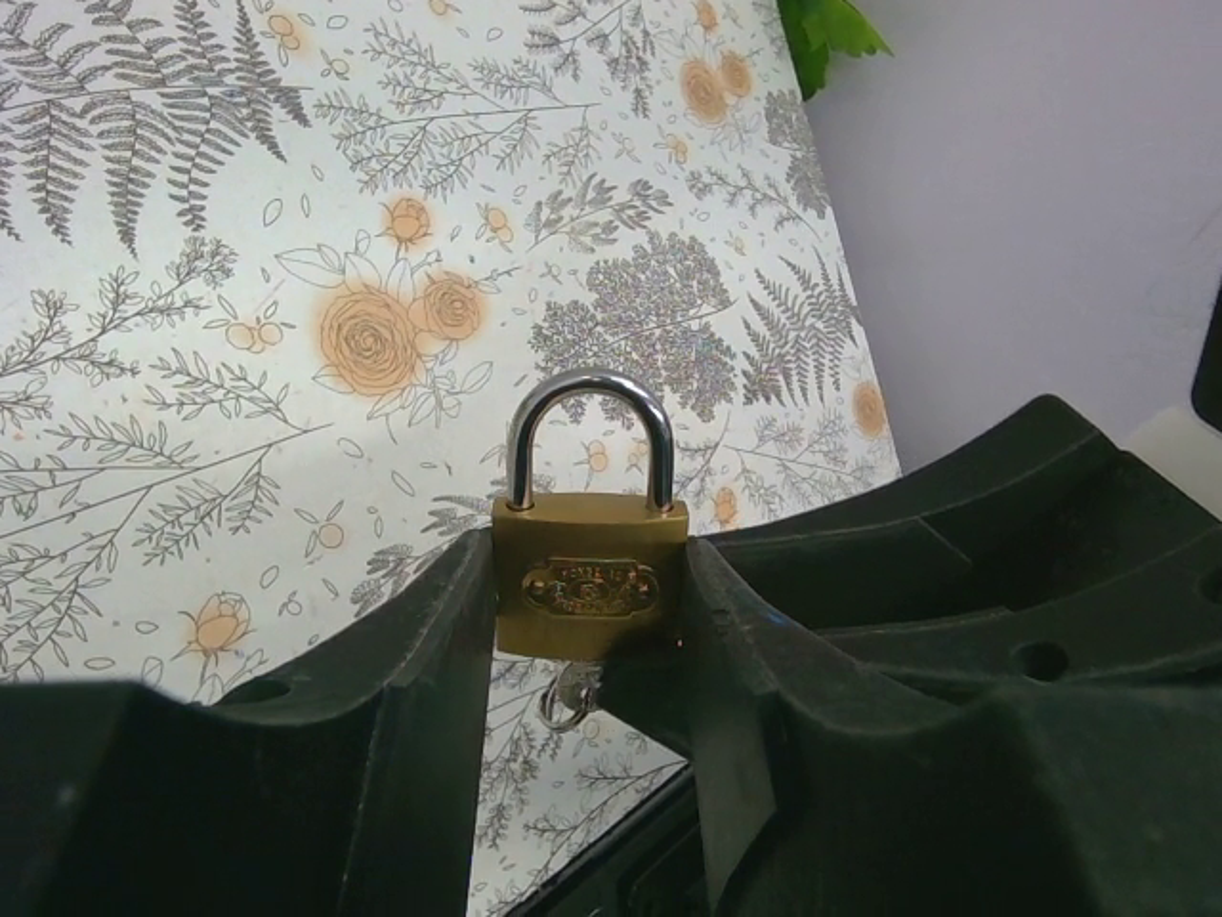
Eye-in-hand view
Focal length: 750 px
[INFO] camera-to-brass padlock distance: 14 centimetres
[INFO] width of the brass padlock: 4 centimetres
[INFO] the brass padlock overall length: 6 centimetres
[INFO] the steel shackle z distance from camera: 13 centimetres
